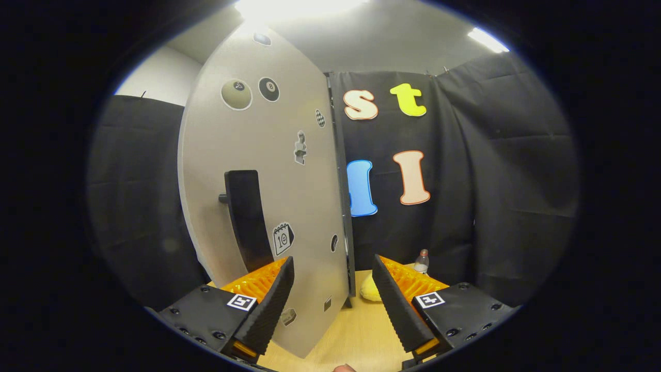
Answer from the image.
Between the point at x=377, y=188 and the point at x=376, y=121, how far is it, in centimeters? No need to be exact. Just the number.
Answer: 41
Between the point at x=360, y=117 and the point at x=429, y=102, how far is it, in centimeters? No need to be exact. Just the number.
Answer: 43
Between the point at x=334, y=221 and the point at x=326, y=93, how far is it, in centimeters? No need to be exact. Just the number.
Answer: 38
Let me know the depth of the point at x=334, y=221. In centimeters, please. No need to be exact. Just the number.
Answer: 38
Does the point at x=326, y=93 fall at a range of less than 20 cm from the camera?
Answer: No.
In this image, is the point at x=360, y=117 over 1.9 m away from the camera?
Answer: No.
